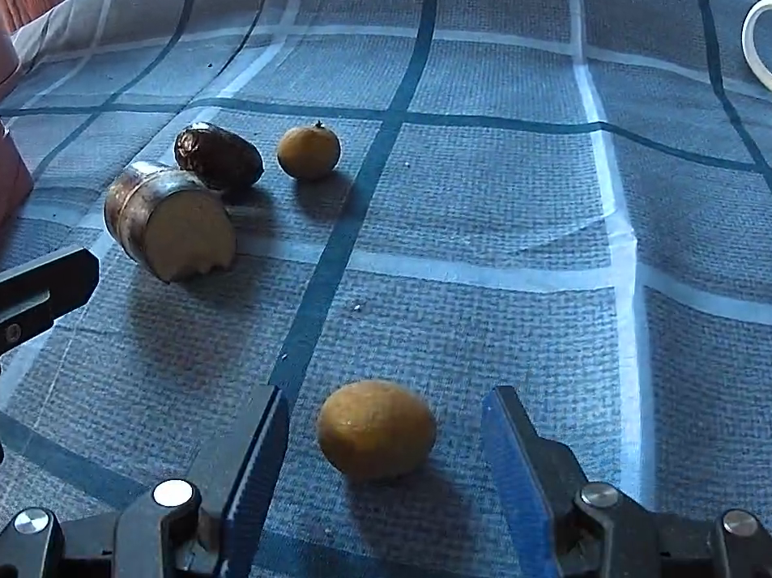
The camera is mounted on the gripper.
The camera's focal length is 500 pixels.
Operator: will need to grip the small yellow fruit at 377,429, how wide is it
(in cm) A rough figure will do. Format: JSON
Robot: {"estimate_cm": 3}
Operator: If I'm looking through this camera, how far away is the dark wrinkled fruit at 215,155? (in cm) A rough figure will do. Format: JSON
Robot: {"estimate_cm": 19}
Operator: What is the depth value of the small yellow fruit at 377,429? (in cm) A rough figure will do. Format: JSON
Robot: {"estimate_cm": 11}
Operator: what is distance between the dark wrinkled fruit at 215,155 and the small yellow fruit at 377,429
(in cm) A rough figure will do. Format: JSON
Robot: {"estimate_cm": 13}
